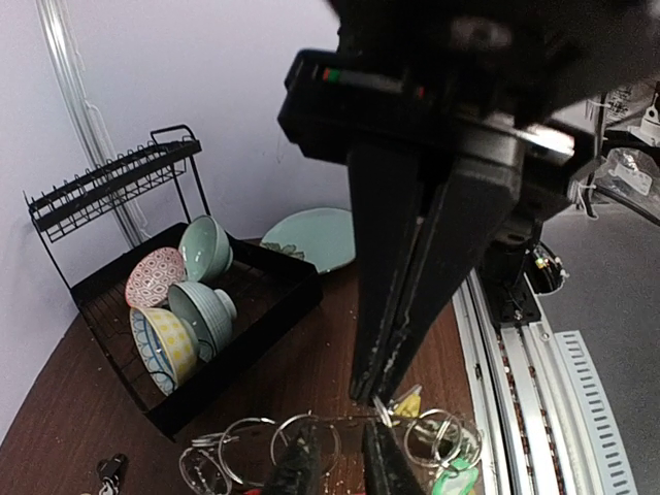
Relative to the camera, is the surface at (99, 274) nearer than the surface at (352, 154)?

no

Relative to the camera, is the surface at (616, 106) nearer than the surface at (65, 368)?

no

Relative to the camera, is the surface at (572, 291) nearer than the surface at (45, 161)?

yes

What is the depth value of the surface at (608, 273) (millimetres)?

approx. 438 millimeters

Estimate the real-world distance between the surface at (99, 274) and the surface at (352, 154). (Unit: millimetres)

approx. 662 millimeters

